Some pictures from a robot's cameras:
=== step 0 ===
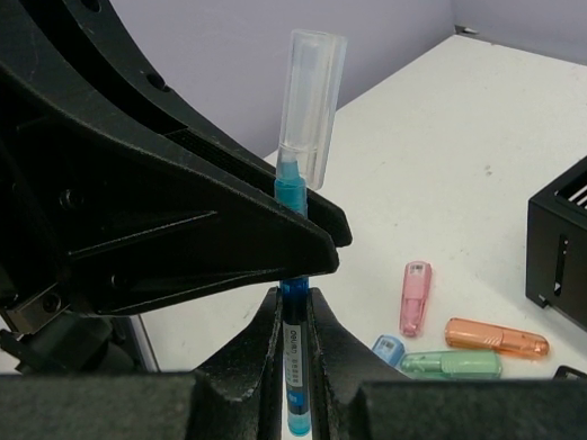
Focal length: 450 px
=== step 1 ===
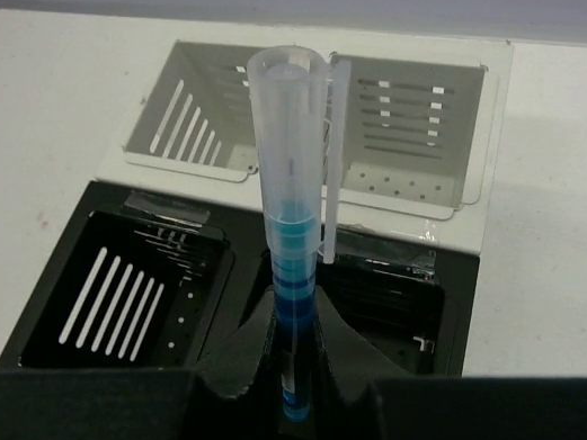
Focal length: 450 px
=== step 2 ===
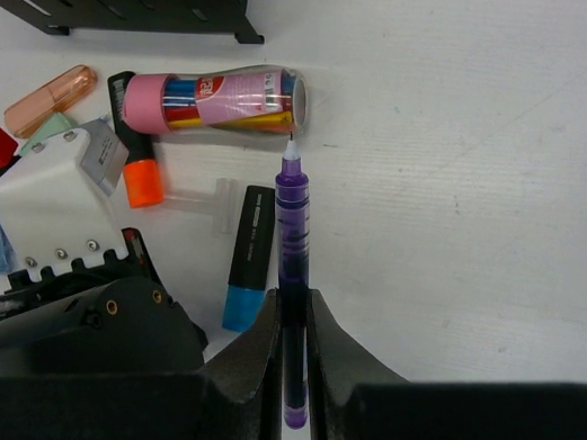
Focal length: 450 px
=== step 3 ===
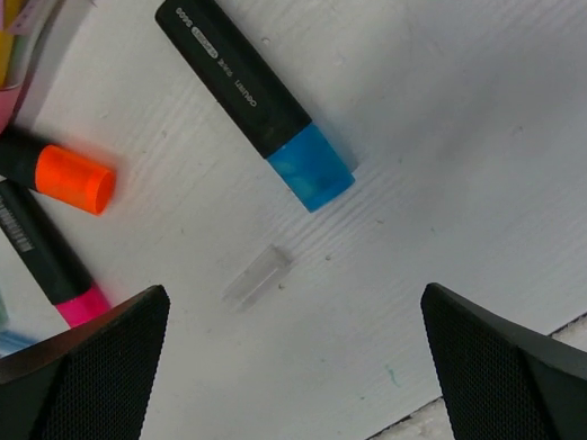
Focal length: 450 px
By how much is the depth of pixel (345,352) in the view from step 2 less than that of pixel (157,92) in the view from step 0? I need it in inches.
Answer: 2.2 inches
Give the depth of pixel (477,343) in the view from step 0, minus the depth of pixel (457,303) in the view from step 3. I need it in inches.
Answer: 10.4 inches
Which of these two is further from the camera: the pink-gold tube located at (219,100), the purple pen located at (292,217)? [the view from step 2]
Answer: The pink-gold tube
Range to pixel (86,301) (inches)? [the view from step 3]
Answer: 9.9 inches
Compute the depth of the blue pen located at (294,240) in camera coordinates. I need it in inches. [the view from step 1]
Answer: 4.1 inches
